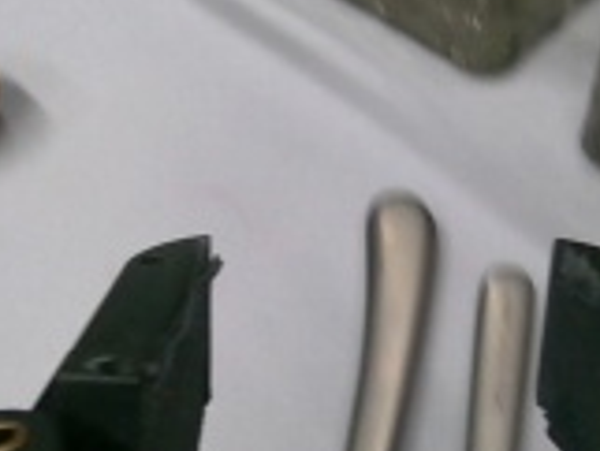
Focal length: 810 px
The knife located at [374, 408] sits 18.5 centimetres from the camera.
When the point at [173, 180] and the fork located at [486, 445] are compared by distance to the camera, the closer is the fork located at [486, 445].
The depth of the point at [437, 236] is 21.1 centimetres.
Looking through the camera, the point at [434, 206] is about 21.7 centimetres away.
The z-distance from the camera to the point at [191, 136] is 24.3 centimetres.
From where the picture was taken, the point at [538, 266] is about 20.3 centimetres away.
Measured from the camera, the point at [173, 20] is 27.3 centimetres away.
